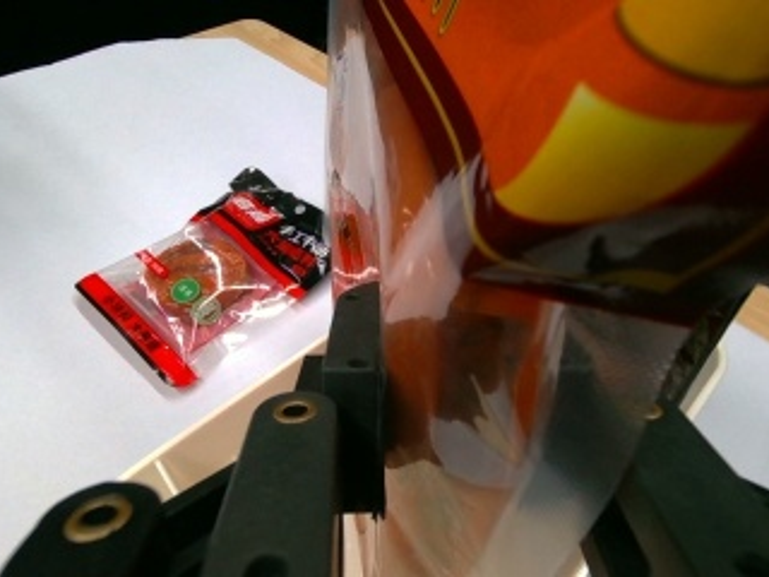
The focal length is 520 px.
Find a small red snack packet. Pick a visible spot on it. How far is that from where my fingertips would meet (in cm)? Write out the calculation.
Where the fingertips would meet: pixel (434, 319), depth ≈ 11.2 cm
Small red snack packet: pixel (222, 275), depth ≈ 32.5 cm
Ahead = object depth - fingertip depth = 32.5 - 11.2 = 21.3 cm
Right of the fingertips ≈ -11.5 cm
Down from the fingertips ≈ -1.5 cm
Distance = √(ahead² + right² + down²) = √(21.3² + (-11.5)² + (-1.5)²) = 24.3 cm
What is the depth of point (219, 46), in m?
0.58
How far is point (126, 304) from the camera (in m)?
0.31
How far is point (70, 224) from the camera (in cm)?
37.8
